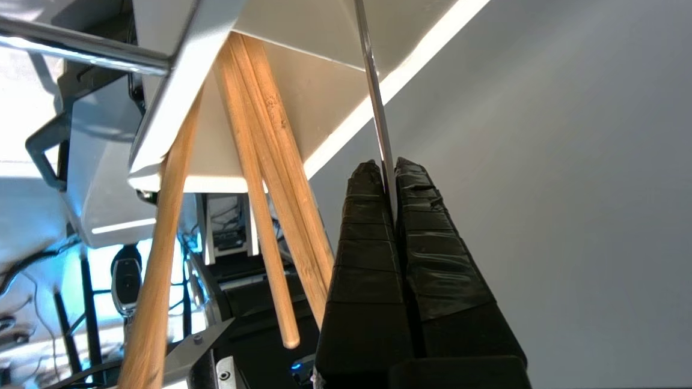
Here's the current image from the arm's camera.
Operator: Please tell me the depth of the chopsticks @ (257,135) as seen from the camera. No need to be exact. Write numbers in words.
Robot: seven inches
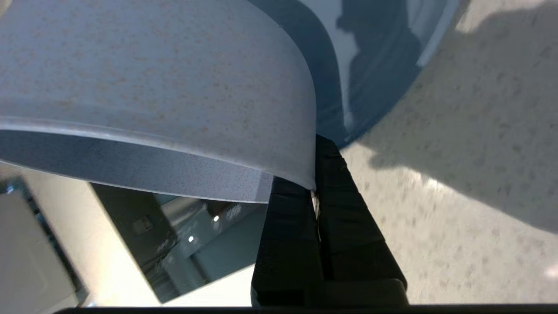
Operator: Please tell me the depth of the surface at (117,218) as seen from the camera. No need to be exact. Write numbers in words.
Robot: seventeen inches
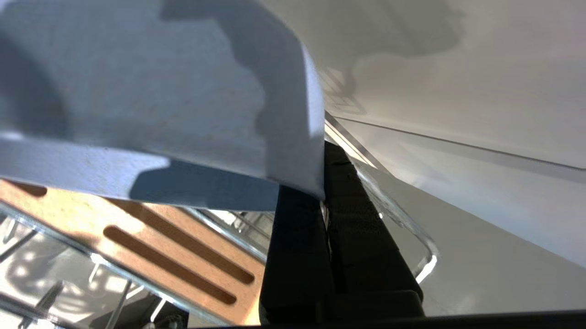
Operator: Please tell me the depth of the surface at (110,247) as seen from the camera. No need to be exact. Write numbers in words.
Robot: seven inches
